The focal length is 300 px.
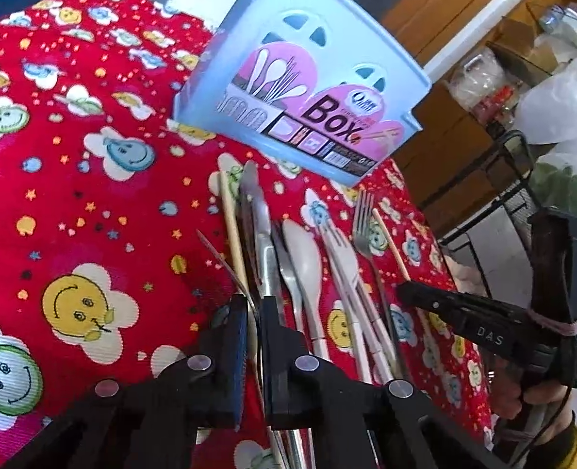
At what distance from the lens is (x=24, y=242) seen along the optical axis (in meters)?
0.084

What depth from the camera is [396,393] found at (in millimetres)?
68

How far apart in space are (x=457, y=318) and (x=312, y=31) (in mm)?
208

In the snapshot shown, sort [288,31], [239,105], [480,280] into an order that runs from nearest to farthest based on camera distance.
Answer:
1. [288,31]
2. [239,105]
3. [480,280]

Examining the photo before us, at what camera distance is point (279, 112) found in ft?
0.640

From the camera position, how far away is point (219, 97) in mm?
178

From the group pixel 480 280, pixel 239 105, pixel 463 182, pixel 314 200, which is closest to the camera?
pixel 239 105

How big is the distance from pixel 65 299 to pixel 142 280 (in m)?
0.036

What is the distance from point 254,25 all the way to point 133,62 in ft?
0.435

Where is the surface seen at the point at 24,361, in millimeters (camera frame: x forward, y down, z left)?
(64, 45, 87)

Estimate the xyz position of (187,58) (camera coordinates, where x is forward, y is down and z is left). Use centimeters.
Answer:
(26.5, -18.7, 10.3)

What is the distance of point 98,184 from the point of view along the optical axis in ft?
0.390

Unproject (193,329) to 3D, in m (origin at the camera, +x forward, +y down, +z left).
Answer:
(0.121, 0.042, 0.040)

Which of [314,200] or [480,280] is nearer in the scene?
[314,200]

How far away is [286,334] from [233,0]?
4.709 ft

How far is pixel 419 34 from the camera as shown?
3.582ft

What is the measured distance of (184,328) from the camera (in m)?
0.117

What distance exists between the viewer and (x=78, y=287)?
3.68 inches

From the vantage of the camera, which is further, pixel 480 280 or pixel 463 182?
pixel 463 182

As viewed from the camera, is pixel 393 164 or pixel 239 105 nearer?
pixel 239 105

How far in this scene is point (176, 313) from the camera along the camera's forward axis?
118 mm

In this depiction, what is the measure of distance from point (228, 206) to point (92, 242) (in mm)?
77

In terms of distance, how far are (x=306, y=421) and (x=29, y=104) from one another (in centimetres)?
19.2
